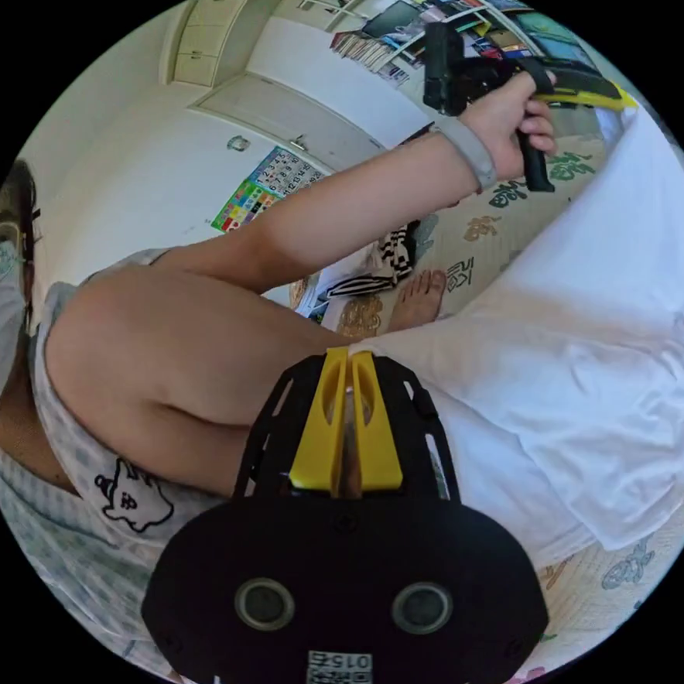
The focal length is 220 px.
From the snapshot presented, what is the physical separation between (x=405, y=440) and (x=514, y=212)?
41.0cm

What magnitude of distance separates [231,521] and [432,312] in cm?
36.5

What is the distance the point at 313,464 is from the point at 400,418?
0.035 metres

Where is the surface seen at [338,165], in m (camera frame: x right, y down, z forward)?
(-0.041, -1.716, 1.745)

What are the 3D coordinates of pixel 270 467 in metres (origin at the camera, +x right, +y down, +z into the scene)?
(-0.023, 0.039, 0.059)

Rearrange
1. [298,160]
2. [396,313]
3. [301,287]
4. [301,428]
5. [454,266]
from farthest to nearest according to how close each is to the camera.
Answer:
[298,160] > [301,287] > [396,313] > [454,266] > [301,428]

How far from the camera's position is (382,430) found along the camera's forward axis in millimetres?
72

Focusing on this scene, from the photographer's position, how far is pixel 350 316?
1.911 ft

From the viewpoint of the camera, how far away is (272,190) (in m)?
1.505

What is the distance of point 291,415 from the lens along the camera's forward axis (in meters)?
0.077

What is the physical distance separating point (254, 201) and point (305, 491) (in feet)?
6.345

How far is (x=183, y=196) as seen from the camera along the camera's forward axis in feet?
3.889

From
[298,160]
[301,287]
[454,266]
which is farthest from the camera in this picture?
[298,160]

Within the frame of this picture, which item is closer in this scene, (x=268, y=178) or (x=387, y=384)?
(x=387, y=384)

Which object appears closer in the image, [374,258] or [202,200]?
[374,258]

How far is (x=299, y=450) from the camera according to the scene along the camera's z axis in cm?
6.5

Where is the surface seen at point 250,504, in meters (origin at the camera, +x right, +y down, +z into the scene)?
(-0.025, 0.042, 0.045)

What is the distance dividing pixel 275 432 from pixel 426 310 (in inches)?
13.44

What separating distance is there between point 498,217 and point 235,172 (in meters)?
1.929

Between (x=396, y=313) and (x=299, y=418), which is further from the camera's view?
(x=396, y=313)

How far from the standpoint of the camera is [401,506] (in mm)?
45

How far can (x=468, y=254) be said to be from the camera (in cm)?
31.9

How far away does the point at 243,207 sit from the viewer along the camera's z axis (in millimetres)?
1422
